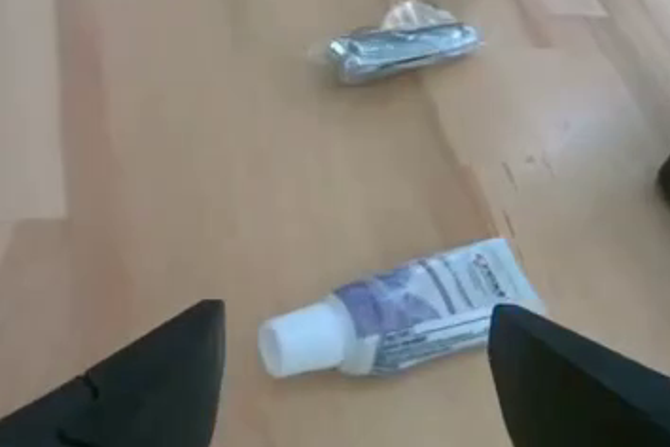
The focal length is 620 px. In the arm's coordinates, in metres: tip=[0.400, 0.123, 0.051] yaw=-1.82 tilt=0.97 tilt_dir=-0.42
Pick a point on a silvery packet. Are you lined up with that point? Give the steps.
Silvery packet: at (404, 46)
Going straight down, the gripper lands at: (289, 422)
Gap right in the picture ≈ 0.039 m
Gap up in the picture ≈ 0.145 m
Picture right, in the arm's axes = (cos(yaw), sin(yaw)) = (cos(-1.82), sin(-1.82)) = (-0.247, -0.969)
Picture up, in the arm's axes = (-sin(yaw), cos(yaw)) = (0.969, -0.247)
Move = gap right × picture right + gap up × picture up = 0.039 × (-0.247, -0.969) + 0.145 × (0.969, -0.247) = (0.131, -0.074) m
Target = tip + move = (0.400, 0.123) + (0.131, -0.074) = (0.531, 0.049) m
Distance to move = √(0.131² + (-0.074)²) = 0.150 m
Lined up (within 0.02 m)? 0.150 ≥ 0.02, so no
